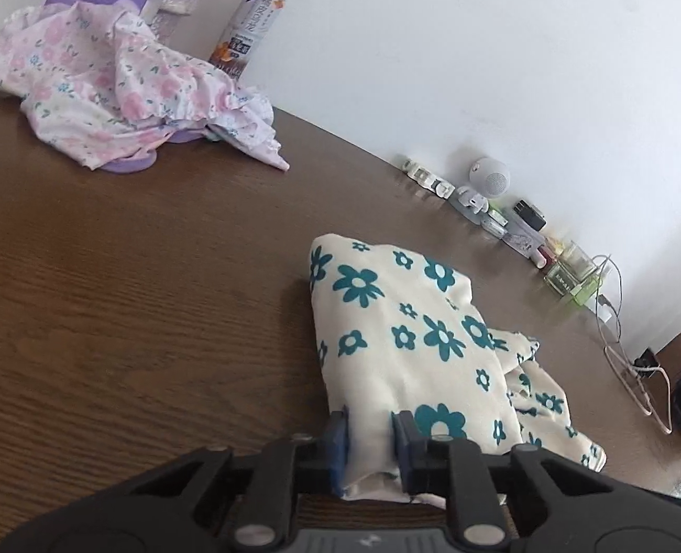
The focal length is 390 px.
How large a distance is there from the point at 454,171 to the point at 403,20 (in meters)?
0.337

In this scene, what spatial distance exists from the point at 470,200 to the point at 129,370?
2.395ft

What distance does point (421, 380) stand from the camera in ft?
0.600

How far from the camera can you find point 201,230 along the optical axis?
0.254 meters

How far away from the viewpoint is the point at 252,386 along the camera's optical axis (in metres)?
0.179

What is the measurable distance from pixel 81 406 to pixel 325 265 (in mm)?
157

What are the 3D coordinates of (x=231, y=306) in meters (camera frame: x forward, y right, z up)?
(0.215, -0.062, -0.016)

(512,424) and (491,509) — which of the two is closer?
(491,509)

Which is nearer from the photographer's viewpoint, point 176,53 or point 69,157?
point 69,157

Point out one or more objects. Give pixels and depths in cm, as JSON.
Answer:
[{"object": "crumpled pink floral cloth", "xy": [125, 87], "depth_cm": 26.2}, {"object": "dark brown wood-grain table", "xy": [110, 291], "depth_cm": 17.4}]

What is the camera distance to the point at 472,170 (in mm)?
744

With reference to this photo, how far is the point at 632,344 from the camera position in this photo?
1.285m

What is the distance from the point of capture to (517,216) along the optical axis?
0.799 meters

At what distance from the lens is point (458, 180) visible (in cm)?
79.0

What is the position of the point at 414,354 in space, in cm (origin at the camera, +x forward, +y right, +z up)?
(19.4, 3.7, -3.9)

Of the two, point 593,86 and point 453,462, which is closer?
point 453,462

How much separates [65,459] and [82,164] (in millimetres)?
207

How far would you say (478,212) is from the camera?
0.771m
